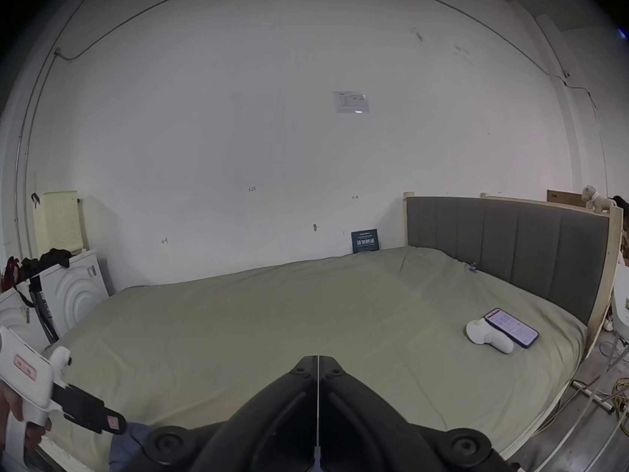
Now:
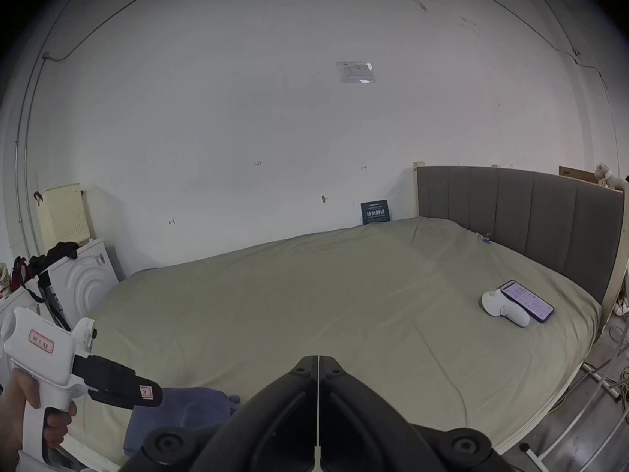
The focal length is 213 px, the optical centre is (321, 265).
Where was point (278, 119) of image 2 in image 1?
[274, 146]
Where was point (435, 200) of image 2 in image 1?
[423, 230]
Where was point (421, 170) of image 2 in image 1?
[410, 200]
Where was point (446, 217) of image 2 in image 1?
[434, 246]
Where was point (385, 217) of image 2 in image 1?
[374, 246]
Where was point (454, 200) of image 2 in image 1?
[441, 230]
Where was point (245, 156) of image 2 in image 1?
[241, 181]
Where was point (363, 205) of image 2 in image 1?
[353, 233]
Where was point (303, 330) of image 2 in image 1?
[291, 358]
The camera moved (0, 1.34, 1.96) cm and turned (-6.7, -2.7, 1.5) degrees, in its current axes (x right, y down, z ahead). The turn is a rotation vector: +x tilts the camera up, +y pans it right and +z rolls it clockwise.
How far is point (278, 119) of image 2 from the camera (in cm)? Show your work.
Same point in image 1: (274, 146)
Lens distortion: too large to triangulate
Depth by eye ≈ 100.4 cm
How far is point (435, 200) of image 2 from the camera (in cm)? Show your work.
Same point in image 1: (423, 230)
Lens distortion: too large to triangulate
Depth by eye ≈ 99.8 cm
